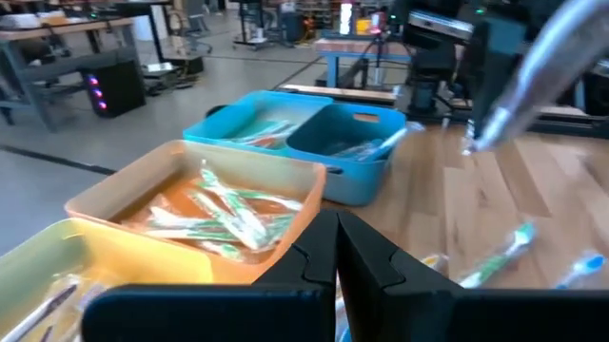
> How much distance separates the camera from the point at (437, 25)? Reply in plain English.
Relative to the camera, the point at (437, 25) sits at a depth of 23.5 centimetres.
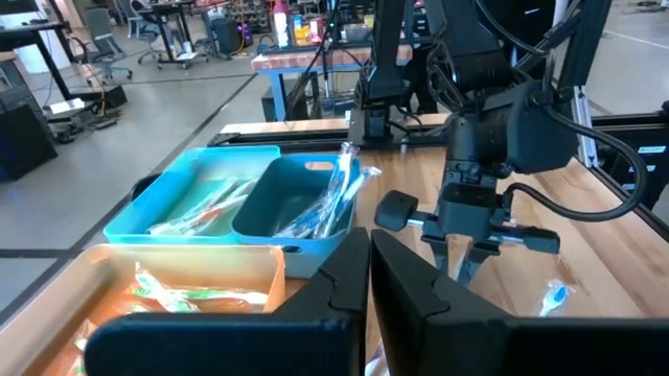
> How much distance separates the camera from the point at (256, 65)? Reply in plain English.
Relative to the camera, the point at (256, 65) sits at a depth of 165.1 centimetres.
